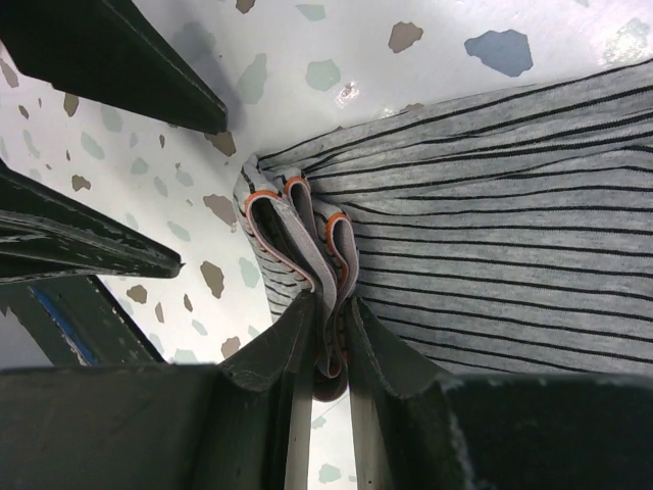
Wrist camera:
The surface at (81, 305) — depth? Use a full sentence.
From the lens, the surface at (81, 305) is about 27.3 cm away.
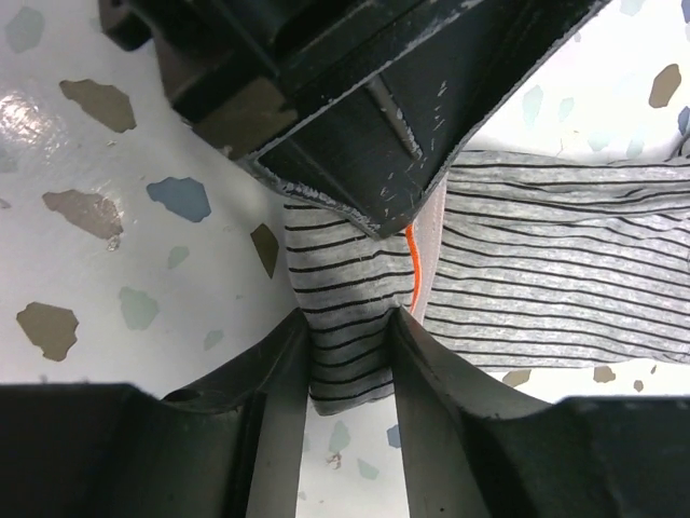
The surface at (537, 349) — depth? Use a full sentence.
From the lens, the surface at (537, 349) is about 18.1 cm away.
